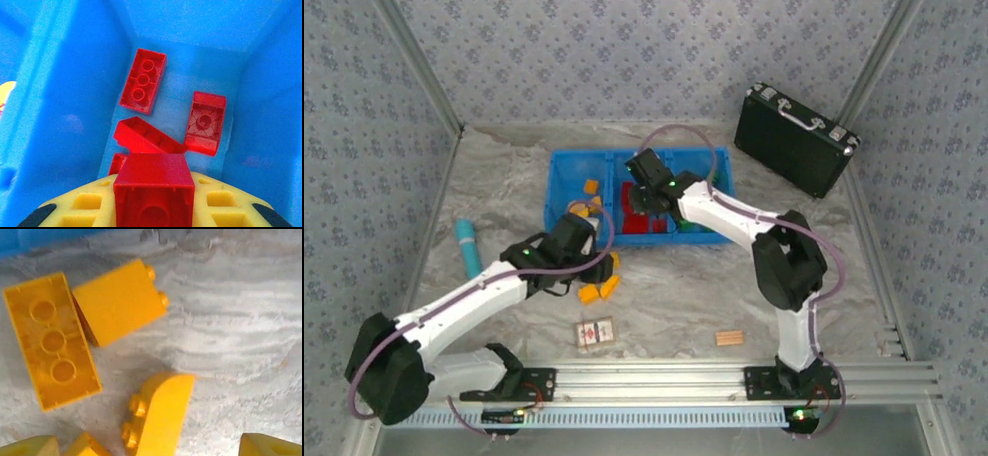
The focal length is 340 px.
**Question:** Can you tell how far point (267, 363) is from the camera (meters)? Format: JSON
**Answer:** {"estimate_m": 0.219}

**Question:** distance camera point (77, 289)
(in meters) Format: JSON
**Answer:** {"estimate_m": 0.163}

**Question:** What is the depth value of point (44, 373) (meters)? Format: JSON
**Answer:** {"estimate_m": 0.166}

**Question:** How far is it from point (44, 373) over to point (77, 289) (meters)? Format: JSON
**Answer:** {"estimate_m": 0.045}

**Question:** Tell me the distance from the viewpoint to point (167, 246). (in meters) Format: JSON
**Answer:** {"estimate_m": 0.205}

